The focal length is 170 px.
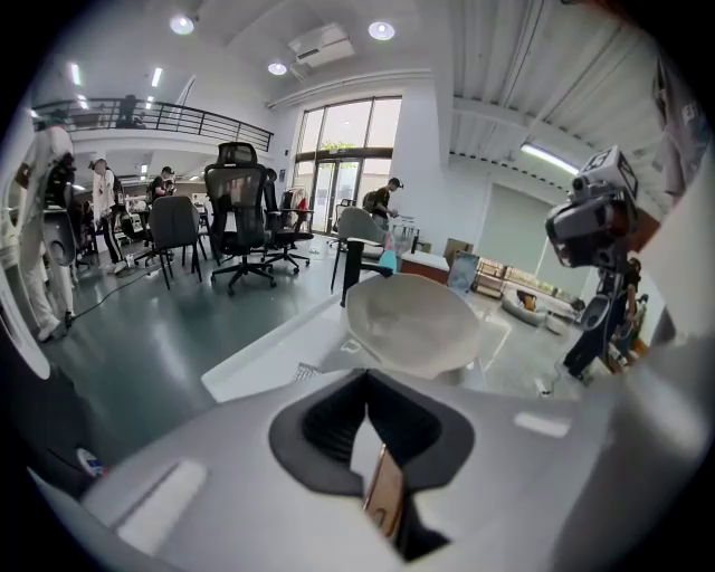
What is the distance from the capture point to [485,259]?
347.5 centimetres

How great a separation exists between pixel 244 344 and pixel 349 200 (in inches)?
140.00

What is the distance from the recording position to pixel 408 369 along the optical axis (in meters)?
0.243

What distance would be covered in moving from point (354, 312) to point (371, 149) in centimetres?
522.0

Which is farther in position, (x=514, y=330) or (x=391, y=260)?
(x=514, y=330)

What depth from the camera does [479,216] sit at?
326.3 centimetres

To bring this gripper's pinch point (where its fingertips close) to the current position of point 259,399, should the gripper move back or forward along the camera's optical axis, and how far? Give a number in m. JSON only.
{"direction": "back", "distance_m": 0.049}

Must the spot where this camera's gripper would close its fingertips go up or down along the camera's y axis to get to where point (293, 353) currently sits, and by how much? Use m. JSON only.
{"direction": "down", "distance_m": 0.067}

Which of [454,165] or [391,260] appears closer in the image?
[391,260]

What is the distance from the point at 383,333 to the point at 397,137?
4.943 meters

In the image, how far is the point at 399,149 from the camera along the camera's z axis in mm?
3468

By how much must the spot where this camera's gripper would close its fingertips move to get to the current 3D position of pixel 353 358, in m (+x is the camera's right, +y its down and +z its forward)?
(-0.026, 0.081, 0.185)

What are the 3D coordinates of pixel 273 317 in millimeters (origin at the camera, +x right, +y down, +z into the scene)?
(-658, 239, 1130)

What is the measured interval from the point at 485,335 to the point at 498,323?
69.0 centimetres

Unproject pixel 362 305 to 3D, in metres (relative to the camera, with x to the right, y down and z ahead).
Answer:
(-0.002, 0.053, 0.433)

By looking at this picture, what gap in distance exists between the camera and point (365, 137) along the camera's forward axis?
3.860 metres

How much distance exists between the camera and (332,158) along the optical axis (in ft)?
14.374

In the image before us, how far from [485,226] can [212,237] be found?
473.6 cm

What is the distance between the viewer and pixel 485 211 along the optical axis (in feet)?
10.357

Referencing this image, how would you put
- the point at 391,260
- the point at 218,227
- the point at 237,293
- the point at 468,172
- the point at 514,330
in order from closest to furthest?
1. the point at 391,260
2. the point at 218,227
3. the point at 237,293
4. the point at 514,330
5. the point at 468,172

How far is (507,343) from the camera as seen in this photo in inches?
64.68

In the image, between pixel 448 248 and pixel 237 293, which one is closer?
pixel 237 293

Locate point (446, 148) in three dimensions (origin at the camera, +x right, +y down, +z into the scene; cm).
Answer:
(158.3, -262.1, 247.3)

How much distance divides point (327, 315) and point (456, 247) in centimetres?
402.4

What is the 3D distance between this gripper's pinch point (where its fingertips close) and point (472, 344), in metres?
0.295

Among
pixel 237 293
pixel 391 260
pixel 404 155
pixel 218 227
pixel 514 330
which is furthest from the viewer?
pixel 404 155

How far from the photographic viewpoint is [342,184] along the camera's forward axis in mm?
4565
